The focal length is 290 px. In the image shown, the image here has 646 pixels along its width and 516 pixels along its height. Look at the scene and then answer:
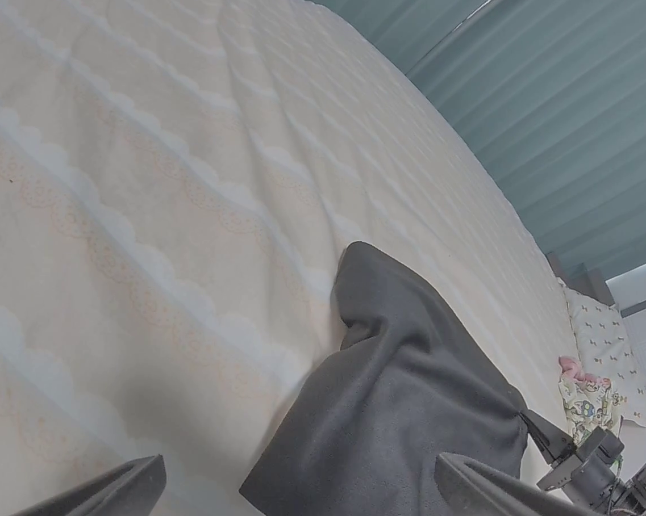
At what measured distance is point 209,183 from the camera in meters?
0.185

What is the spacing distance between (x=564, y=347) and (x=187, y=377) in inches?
43.54

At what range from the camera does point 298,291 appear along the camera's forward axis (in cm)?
18.4

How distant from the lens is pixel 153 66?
0.215 metres

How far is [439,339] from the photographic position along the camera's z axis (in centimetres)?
22.3

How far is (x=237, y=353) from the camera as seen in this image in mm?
137

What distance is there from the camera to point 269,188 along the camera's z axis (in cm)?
21.9

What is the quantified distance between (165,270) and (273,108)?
218 mm

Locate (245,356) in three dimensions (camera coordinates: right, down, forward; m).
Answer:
(-0.039, 0.049, 0.138)

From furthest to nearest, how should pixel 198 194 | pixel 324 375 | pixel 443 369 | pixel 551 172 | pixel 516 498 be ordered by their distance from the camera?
pixel 551 172 → pixel 443 369 → pixel 198 194 → pixel 324 375 → pixel 516 498

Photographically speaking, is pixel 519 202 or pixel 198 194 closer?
pixel 198 194

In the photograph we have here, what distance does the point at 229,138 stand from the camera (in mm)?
219

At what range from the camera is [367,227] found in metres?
0.280

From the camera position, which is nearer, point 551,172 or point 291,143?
point 291,143

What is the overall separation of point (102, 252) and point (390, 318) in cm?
16.4

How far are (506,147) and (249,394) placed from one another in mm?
1699

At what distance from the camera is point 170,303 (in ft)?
0.425

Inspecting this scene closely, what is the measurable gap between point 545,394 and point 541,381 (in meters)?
0.027

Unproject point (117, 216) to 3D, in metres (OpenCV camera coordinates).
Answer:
(-0.105, -0.026, 0.134)

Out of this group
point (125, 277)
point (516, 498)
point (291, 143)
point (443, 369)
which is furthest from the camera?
point (291, 143)

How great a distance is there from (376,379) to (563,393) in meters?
0.717

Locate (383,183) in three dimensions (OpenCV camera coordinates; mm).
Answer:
(72, -90, 357)

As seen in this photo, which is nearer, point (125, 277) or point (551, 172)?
point (125, 277)
